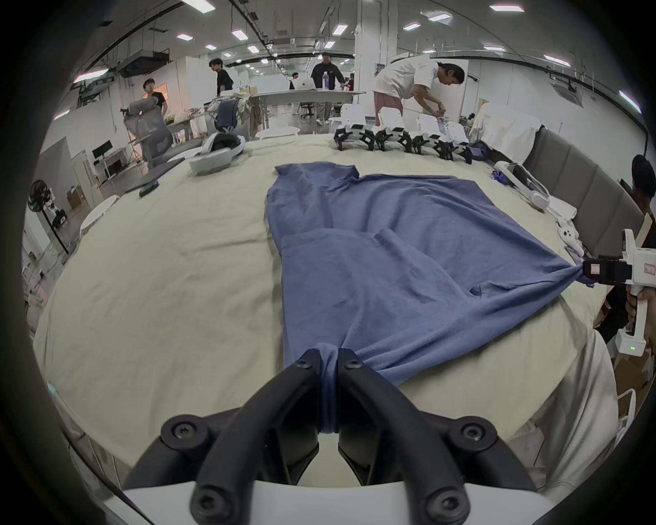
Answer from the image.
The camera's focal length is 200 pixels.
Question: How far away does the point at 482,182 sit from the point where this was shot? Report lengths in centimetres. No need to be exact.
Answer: 55 cm

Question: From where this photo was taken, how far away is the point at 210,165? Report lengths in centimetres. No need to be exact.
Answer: 52 cm

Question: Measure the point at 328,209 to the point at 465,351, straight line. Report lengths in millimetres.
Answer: 278 mm

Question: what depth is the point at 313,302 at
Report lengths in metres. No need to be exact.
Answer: 0.19 m

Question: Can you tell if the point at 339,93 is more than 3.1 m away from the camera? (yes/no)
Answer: no

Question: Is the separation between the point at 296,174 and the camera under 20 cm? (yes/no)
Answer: no

